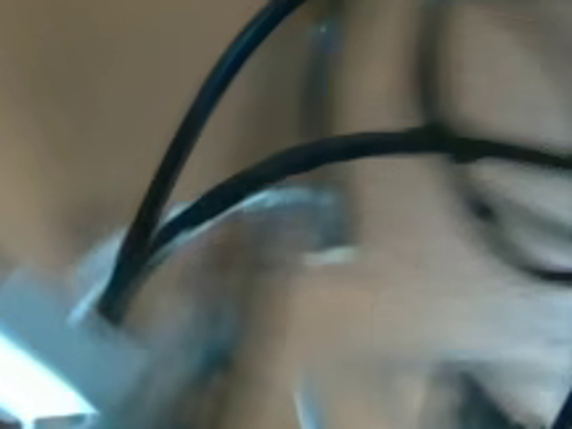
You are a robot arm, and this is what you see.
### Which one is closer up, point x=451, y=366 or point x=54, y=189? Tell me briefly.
Comparing how far point x=451, y=366 and point x=54, y=189 are from the camera, the nearer is point x=451, y=366.

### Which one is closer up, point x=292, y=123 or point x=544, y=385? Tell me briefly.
Comparing how far point x=292, y=123 and point x=544, y=385 are from the camera, the nearer is point x=544, y=385.

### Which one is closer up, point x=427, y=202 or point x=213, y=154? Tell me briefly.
Comparing how far point x=427, y=202 and point x=213, y=154 are from the camera, the nearer is point x=427, y=202.

